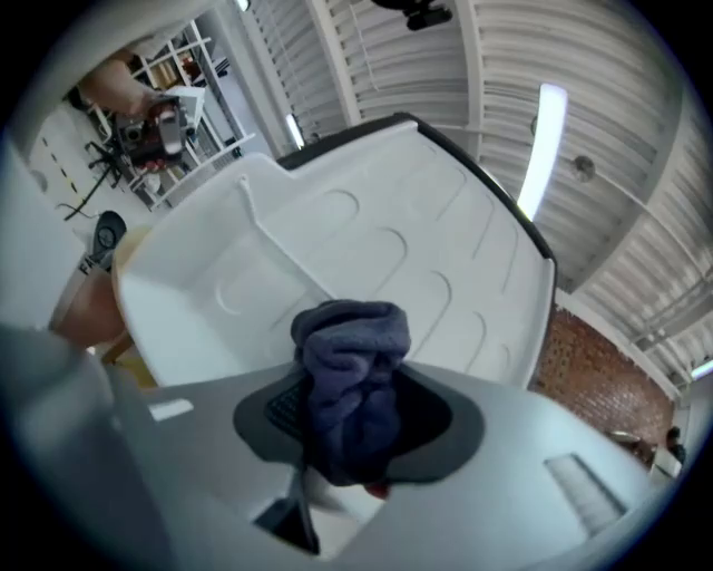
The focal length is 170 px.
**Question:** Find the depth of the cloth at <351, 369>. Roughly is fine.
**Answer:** The cloth at <351, 369> has a depth from the camera of 79 mm.

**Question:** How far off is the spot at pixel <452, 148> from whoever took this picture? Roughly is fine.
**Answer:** The spot at pixel <452, 148> lies at roughly 197 mm from the camera.

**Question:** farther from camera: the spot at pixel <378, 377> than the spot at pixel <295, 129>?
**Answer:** no

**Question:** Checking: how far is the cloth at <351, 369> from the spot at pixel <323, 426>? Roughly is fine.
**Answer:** Going straight from the cloth at <351, 369> to the spot at pixel <323, 426> covers 43 mm.

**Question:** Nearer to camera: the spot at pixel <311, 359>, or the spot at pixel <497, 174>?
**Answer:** In this photo, of the spot at pixel <311, 359> and the spot at pixel <497, 174>, the one closer to the camera is the spot at pixel <311, 359>.

